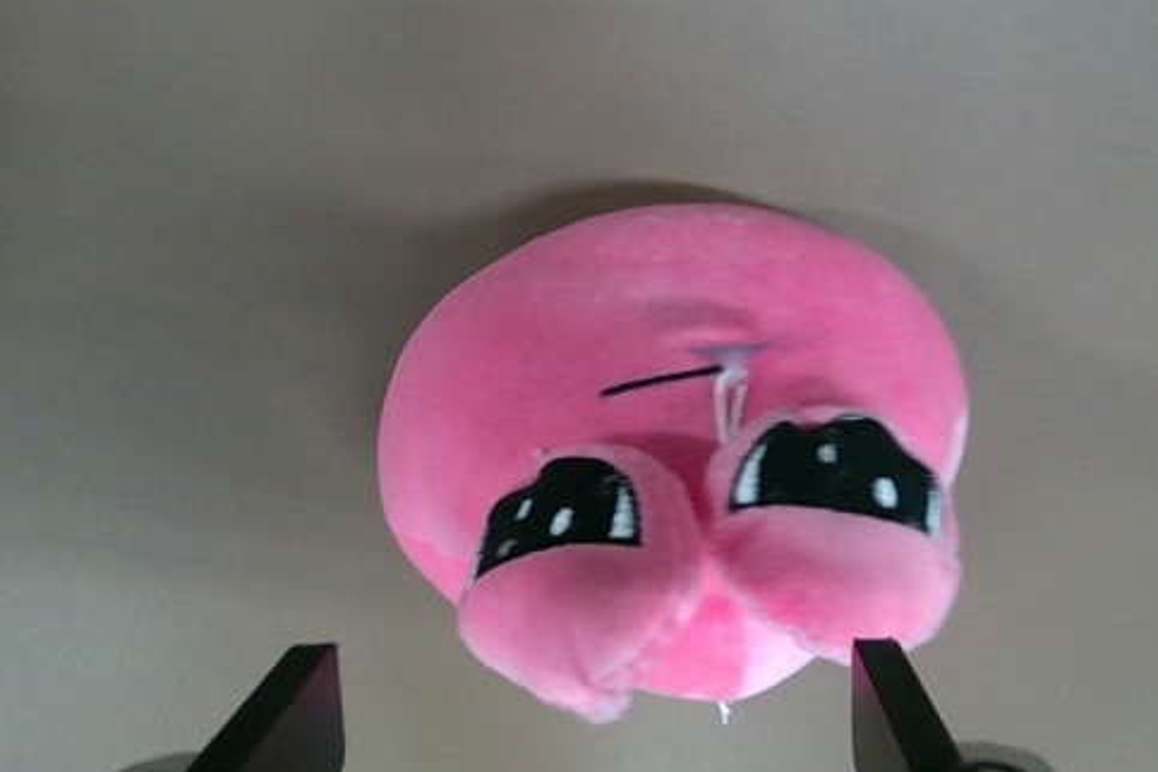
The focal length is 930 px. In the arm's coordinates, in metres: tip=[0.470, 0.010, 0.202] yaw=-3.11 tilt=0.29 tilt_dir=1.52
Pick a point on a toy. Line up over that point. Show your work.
Toy: at (677, 430)
Spot straight below the gripper: (605, 572)
Error right in the picture ≈ 0.014 m
Error up in the picture ≈ 0.007 m
Picture right, in the arm's axes = (cos(yaw), sin(yaw)) = (cos(-3.11), sin(-3.11)) = (-1.000, -0.032)
Picture up, in the arm's axes = (-sin(yaw), cos(yaw)) = (0.032, -1.000)
Move = error right × picture right + error up × picture up = 0.014 × (-1.000, -0.032) + 0.007 × (0.032, -1.000) = (-0.014, -0.007) m
Goal = tip + move = (0.470, 0.010) + (-0.014, -0.007) = (0.456, 0.003) m
Distance to move = √((-0.014)² + (-0.007)²) = 0.016 m
Lined up to begin with (within 0.02 m)? 0.016 < 0.02, so yes
